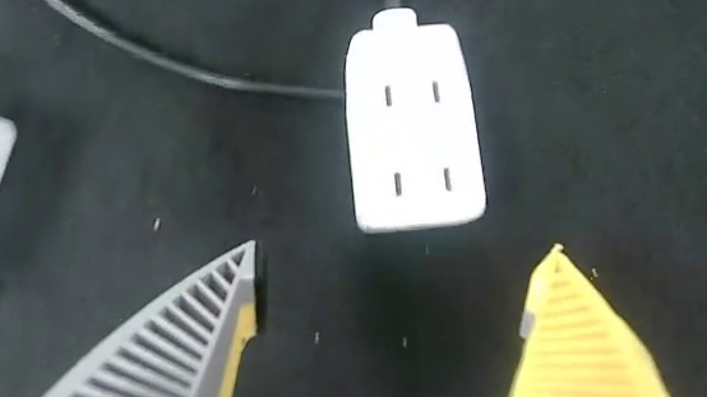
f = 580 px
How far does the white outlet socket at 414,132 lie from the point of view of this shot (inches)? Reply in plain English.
Seen from the camera, the white outlet socket at 414,132 lies at a depth of 5.7in.
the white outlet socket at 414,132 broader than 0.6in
yes
